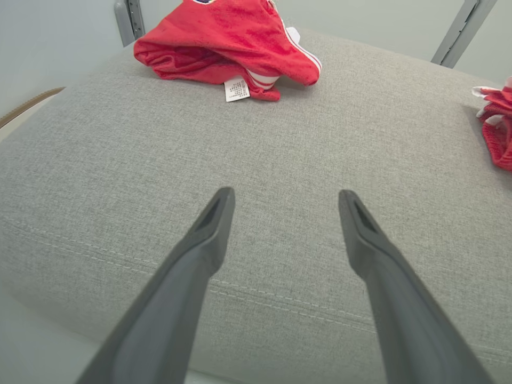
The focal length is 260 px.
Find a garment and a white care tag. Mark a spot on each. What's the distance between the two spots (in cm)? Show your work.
Garment: pixel (222, 39), depth ≈ 25.0 cm
White care tag: pixel (234, 86), depth ≈ 28.2 cm
Gap across the image ≈ 3.5 cm
Depth gap = 28.2 − 25.0 = 3.2 cm
Straight-line distance = √(gap across the image² + depth gap²) = √(3.5² + 3.2²) = 4.7 cm
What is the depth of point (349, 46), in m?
0.43
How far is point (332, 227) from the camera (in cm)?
21.1
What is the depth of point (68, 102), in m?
0.26
